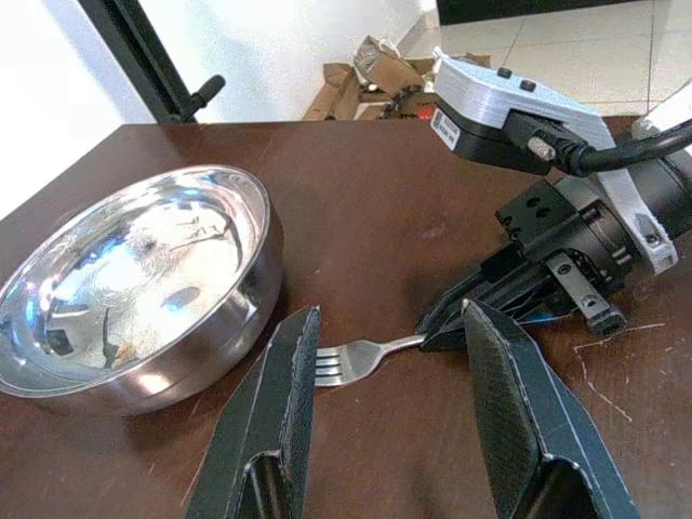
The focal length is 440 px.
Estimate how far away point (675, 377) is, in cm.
18.7
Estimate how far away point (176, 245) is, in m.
0.309
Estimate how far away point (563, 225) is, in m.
0.185
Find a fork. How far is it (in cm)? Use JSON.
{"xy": [342, 364], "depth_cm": 23.8}
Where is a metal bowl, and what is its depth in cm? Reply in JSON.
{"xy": [149, 294], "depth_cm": 29.7}
